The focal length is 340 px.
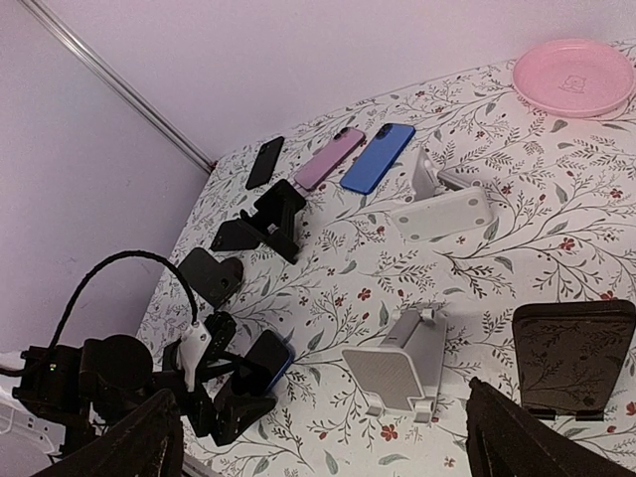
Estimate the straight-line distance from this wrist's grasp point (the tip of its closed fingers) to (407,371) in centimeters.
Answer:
17.8

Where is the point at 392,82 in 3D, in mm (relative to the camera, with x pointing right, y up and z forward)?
(144, 302, 609)

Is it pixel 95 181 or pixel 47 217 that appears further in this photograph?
pixel 95 181

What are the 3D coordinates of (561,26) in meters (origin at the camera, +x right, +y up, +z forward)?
(0.405, 0.350, 0.385)

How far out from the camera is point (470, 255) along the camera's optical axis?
13.81 inches

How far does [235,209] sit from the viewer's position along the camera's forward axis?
71.5 centimetres

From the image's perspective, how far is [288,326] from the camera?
44.8cm

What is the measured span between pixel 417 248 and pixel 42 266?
2.505ft

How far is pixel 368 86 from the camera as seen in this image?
634 mm

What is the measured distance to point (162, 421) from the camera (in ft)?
0.27

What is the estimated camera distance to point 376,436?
0.30 meters

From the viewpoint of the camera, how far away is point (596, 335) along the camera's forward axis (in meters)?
0.13

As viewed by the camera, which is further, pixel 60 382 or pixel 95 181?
pixel 95 181

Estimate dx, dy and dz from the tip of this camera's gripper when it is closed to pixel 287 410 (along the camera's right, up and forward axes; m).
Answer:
(-0.039, -0.158, 0.277)

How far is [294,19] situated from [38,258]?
2.421 feet

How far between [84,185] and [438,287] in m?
0.79

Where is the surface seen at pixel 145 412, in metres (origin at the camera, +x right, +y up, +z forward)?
(-0.047, -0.048, 0.075)

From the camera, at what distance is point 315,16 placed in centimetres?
52.4

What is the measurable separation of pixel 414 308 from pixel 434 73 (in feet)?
1.48

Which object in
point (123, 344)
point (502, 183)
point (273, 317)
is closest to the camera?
point (123, 344)

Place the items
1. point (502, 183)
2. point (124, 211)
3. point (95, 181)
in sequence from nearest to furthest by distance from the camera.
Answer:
point (502, 183)
point (95, 181)
point (124, 211)

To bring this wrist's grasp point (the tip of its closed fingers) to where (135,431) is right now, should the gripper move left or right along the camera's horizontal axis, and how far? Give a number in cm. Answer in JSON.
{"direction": "left", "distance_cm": 4.8}

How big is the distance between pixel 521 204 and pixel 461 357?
18.7cm

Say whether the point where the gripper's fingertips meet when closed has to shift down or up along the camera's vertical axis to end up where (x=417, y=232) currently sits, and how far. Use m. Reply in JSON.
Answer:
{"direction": "up", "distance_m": 0.058}

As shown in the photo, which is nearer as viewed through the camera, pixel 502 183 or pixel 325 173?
pixel 502 183

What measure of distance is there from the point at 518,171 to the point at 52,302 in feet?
2.98

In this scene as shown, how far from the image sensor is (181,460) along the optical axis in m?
0.09
